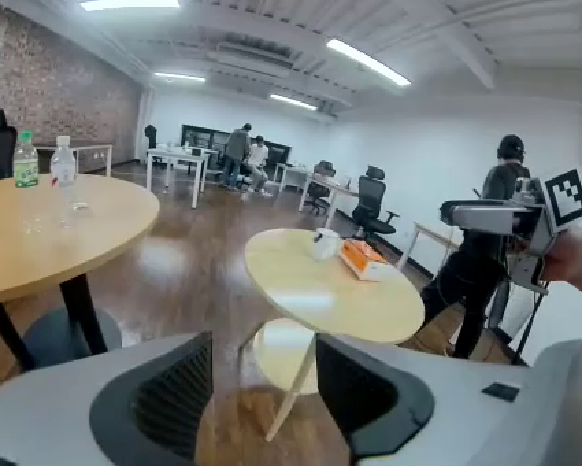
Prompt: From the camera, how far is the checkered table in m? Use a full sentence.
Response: I don't see the checkered table anywhere in the frame.

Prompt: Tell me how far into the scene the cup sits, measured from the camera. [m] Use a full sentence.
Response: The cup is at a depth of 0.6 meters.

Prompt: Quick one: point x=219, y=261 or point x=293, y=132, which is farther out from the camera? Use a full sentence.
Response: From the camera's viewpoint, the farther of point x=293, y=132 and point x=219, y=261 is point x=293, y=132.

